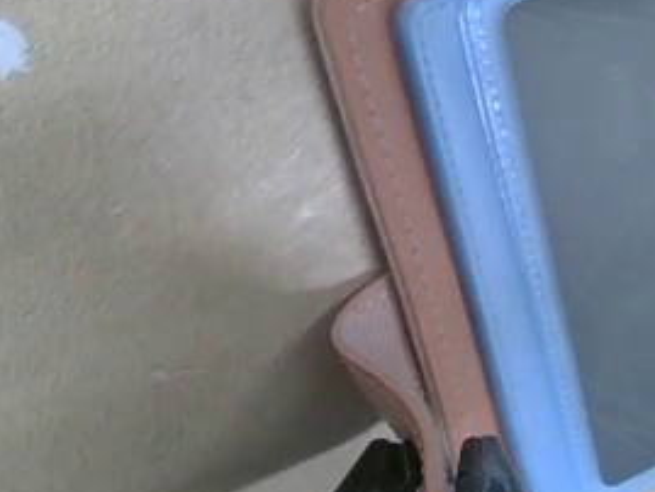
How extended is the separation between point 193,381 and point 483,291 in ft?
0.138

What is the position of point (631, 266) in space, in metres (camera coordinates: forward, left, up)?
(0.155, -0.047, -0.003)

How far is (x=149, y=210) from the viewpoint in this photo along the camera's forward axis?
0.135 meters

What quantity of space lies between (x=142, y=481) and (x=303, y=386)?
25mm

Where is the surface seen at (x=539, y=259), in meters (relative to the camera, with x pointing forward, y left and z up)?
(0.150, -0.031, -0.002)

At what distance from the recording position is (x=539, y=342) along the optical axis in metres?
0.154

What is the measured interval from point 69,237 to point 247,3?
0.116 ft

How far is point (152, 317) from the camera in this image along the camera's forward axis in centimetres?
14.0

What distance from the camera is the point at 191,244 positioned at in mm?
139

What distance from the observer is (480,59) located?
0.450 ft

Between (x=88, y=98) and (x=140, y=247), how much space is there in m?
0.020

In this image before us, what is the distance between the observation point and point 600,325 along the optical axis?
157 millimetres

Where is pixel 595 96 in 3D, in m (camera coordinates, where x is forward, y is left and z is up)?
(0.144, -0.038, 0.021)

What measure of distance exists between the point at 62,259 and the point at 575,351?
0.075m

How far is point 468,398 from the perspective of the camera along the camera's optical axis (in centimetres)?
15.7

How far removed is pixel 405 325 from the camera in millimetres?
153

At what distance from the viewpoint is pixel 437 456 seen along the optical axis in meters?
0.129

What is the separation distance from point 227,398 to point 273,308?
1.4 cm
